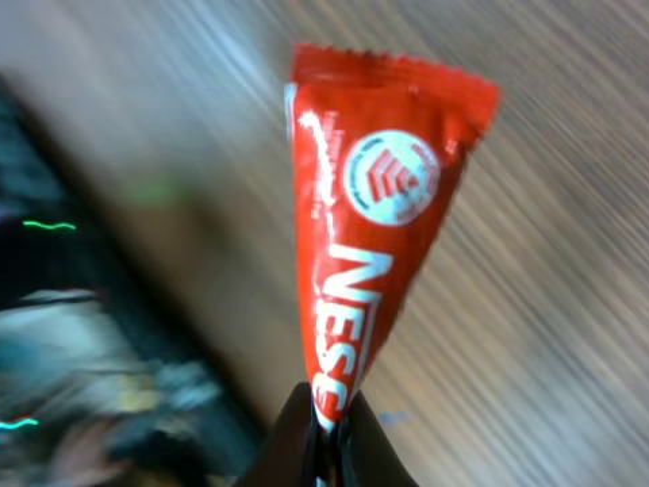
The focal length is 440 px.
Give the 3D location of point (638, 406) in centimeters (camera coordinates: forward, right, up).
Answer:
(14.5, 10.5, -5.5)

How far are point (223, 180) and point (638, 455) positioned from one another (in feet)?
0.697

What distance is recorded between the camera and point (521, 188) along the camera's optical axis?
14.3 cm

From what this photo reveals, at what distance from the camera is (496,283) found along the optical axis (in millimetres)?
160

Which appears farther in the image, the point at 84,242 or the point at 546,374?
the point at 84,242

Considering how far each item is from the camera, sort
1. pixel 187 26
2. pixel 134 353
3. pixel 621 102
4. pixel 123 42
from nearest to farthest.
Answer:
1. pixel 621 102
2. pixel 187 26
3. pixel 123 42
4. pixel 134 353

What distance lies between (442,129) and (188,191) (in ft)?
0.714

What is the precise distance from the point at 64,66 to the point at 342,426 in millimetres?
321

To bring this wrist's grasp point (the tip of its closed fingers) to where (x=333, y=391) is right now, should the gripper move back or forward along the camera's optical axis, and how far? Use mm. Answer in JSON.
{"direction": "back", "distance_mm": 21}

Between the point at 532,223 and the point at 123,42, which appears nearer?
the point at 532,223

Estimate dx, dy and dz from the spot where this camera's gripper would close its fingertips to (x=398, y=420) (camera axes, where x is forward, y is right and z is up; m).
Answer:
(0.124, 0.036, -0.054)

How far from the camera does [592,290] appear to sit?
14.1cm

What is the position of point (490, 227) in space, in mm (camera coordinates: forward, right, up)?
(154, 59, 6)

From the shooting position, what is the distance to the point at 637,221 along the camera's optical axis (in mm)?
126

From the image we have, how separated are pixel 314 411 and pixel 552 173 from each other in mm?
107

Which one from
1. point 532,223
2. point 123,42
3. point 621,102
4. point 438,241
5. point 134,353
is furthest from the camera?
point 134,353

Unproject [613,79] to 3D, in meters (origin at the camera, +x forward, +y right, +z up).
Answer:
(0.118, 0.079, 0.045)

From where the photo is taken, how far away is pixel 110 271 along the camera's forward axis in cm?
29.5

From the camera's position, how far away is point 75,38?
0.273m

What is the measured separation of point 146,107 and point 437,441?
0.779 ft

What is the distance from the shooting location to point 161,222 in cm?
28.9

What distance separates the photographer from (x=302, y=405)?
79 millimetres

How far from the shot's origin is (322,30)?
0.167 metres

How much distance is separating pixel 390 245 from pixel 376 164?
0.50 inches

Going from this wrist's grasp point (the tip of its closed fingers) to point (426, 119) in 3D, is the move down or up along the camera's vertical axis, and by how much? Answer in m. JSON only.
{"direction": "up", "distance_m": 0.052}

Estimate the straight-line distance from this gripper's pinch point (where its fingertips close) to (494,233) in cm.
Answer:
9.2
